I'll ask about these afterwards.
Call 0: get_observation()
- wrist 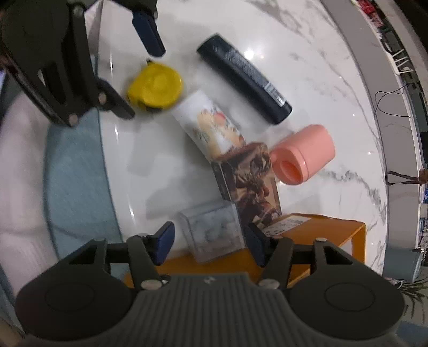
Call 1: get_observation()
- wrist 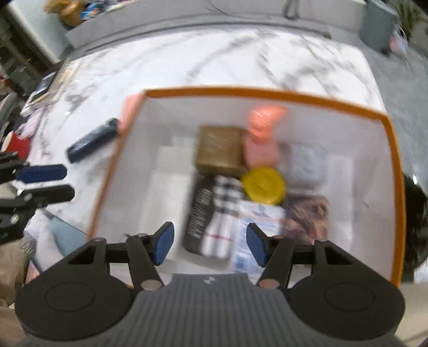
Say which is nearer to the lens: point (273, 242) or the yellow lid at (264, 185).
Point (273, 242)
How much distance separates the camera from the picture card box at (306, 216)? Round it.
9 inches
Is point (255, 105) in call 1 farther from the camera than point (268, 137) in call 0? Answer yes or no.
No
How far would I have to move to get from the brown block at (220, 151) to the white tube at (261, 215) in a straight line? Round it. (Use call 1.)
4 inches
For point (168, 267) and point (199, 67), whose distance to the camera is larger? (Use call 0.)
Point (199, 67)
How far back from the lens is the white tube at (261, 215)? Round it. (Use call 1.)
9 inches
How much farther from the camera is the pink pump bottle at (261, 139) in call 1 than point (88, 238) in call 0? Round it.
2 inches
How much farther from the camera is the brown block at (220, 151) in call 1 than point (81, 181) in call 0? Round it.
3 inches
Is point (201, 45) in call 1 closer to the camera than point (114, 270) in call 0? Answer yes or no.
No
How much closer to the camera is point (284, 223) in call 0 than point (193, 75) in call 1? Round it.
7 inches
